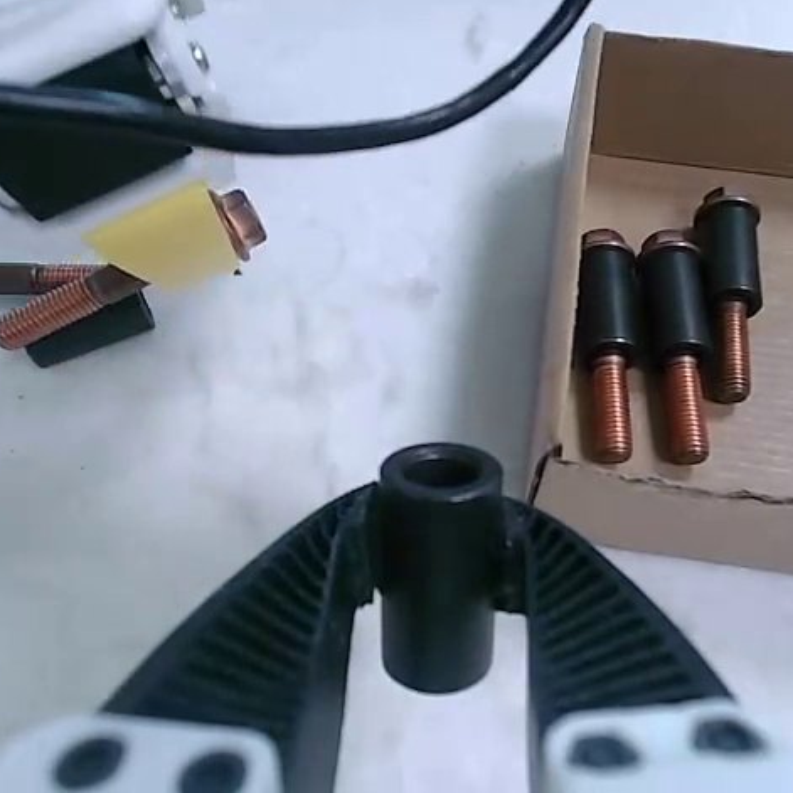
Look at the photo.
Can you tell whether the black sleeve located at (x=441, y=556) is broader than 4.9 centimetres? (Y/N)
N
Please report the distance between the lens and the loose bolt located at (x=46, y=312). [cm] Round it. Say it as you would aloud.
twenty-one centimetres
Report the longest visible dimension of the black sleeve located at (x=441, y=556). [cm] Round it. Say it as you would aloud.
four centimetres
